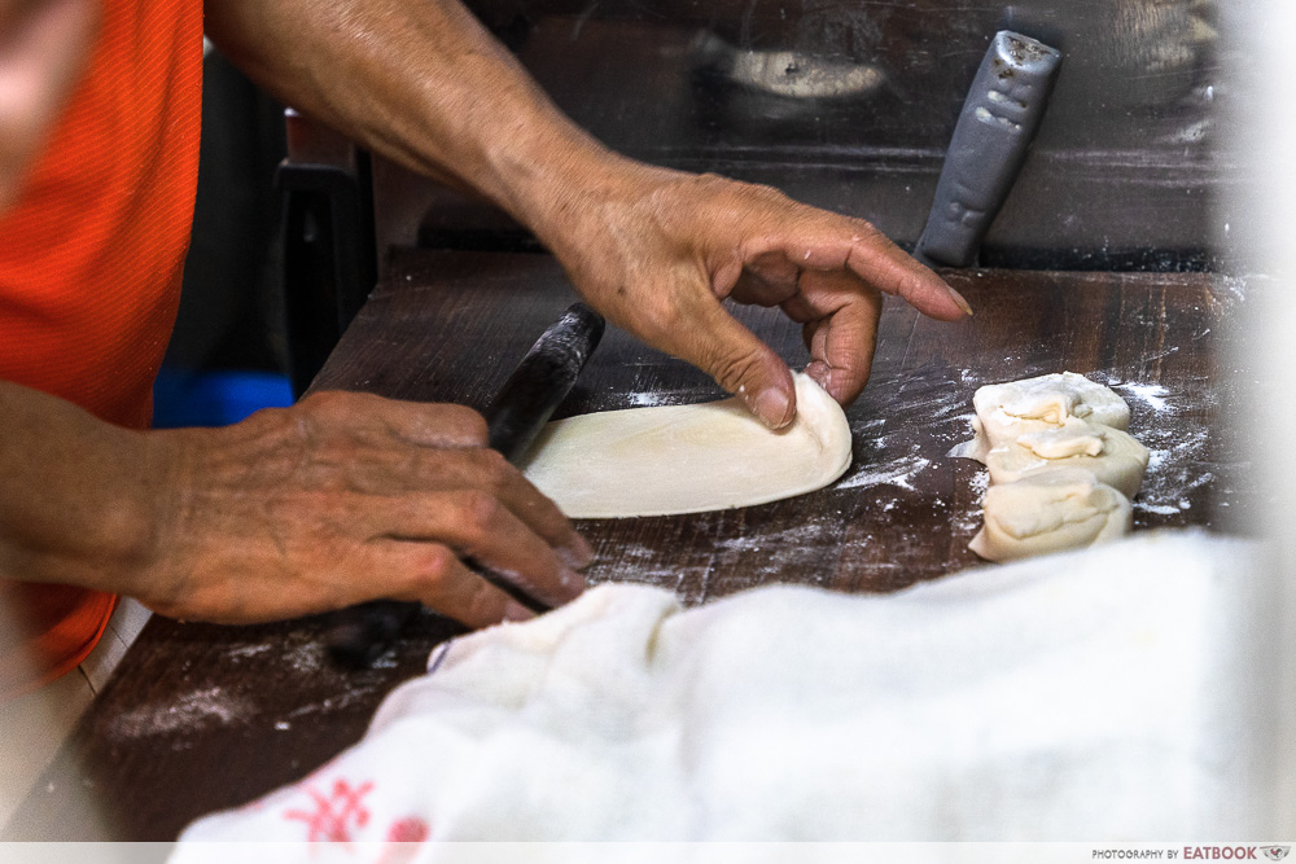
From where this photo was taken, how far away is the raw dough at column 688, row 457 in millimeters? Roughly is fine.
Maybe 746 millimetres.
In three-dimensional space, how far apart are the rolling pin at column 503, row 438 and the raw dough at column 688, row 457 in millimeters? Roughly is fine.
I'd say 82 millimetres.
What's nearer the camera in this picture, the white cloth towel at column 822, row 719 or the rolling pin at column 503, row 438?
Closer: the white cloth towel
